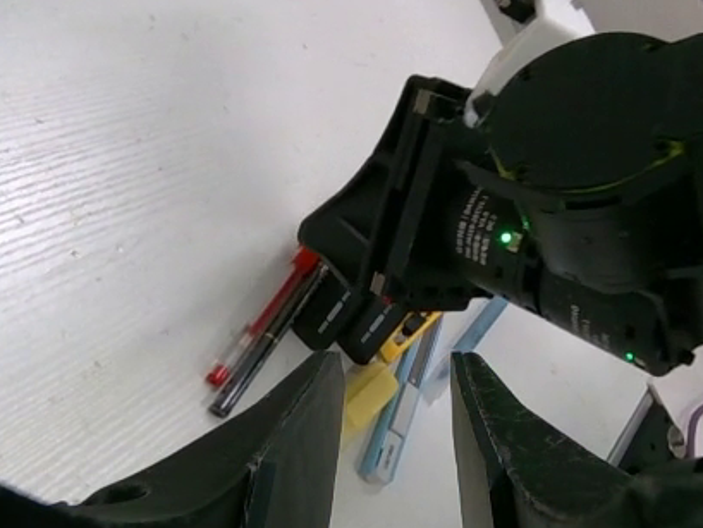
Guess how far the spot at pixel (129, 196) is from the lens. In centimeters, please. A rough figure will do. 34
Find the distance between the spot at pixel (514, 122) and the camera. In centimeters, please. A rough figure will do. 19
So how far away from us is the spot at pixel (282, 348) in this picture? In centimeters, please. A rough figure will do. 36
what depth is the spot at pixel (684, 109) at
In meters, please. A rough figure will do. 0.16
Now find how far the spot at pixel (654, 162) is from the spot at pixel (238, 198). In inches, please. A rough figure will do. 10
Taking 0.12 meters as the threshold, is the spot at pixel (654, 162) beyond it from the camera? Yes.
